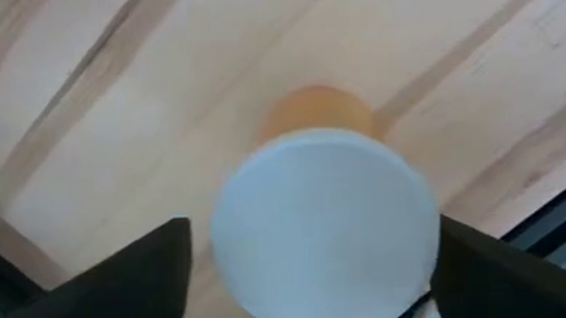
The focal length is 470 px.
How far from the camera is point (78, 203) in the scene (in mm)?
167

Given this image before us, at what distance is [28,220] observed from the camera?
0.171 meters

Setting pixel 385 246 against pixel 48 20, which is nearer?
pixel 385 246

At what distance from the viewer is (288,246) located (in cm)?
8.8

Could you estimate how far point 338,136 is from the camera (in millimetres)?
79

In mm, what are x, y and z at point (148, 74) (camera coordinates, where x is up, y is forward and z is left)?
(27, 149, 43)

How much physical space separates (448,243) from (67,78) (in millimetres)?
126

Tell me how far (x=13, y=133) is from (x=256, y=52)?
9.0 cm

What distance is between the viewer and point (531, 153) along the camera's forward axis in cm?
15.0

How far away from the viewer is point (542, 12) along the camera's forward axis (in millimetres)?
136

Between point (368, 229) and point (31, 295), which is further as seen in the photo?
point (31, 295)

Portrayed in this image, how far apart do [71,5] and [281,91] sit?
0.071 metres

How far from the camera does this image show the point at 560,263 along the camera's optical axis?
0.159 m

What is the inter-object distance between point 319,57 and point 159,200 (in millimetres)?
74

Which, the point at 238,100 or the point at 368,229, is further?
the point at 238,100

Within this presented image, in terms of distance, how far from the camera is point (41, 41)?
0.481ft

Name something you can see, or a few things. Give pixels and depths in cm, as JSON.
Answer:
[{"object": "orange bottle", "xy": [327, 230], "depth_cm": 8.6}]

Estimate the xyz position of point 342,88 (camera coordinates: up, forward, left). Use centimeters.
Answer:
(2.2, 14.7, -1.8)
